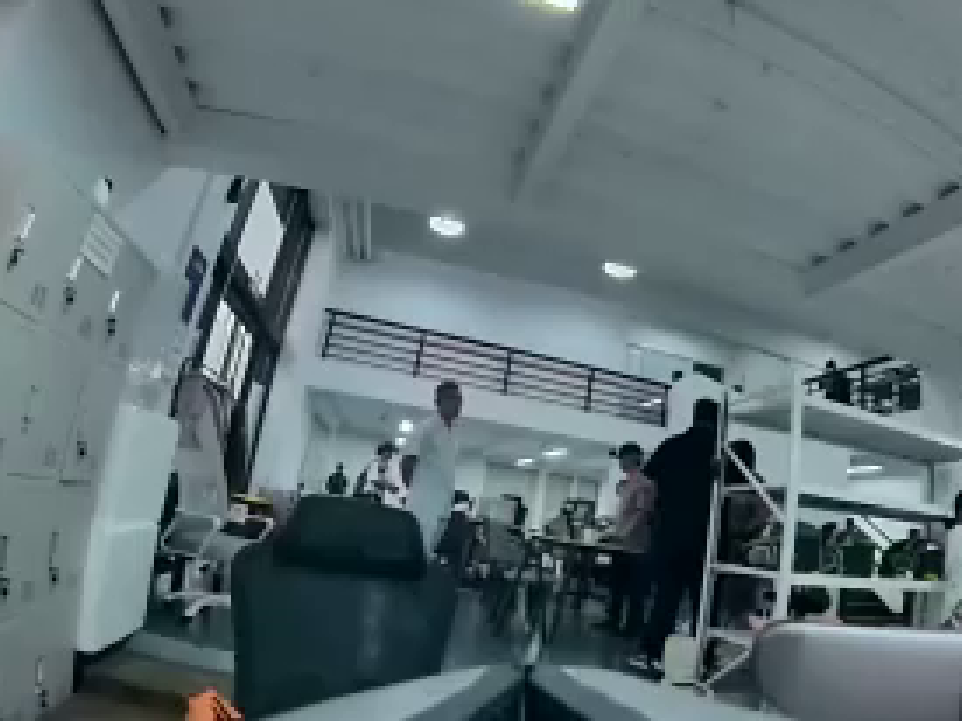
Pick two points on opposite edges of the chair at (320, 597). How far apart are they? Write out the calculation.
True size ≈ 49.3 cm
Edges: (233, 619), (444, 567)
Size in pixels = √((444 − 233)² + (619 − 567)²) = 217 px
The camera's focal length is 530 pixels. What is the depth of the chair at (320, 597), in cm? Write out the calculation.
Distance from the camera = focal length × true size ÷ size in pixels = 530 × 49.3 ÷ 217 = 120.4 cm
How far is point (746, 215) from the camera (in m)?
2.670
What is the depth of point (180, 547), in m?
2.395
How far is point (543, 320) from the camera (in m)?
5.670
